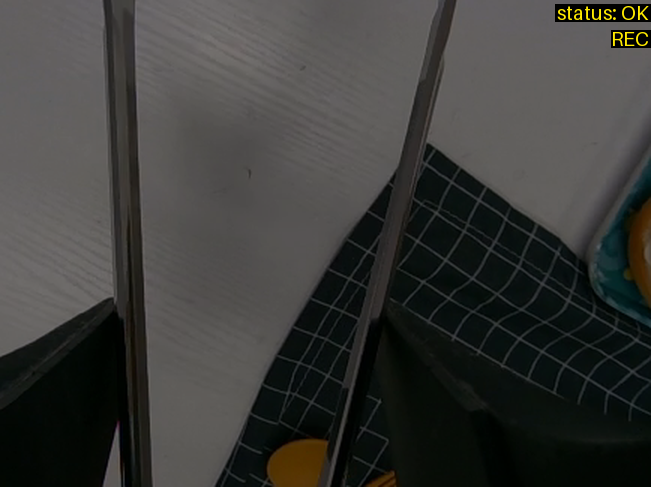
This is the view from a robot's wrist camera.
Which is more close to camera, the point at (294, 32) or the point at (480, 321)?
The point at (294, 32)
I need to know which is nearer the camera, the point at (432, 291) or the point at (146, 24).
The point at (146, 24)
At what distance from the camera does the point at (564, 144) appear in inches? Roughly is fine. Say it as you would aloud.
Twelve inches
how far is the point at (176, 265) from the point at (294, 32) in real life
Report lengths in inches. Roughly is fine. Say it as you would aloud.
Five inches
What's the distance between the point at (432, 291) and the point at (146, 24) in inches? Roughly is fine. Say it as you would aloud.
Seven inches
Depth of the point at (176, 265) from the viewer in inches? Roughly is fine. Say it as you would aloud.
Eleven inches
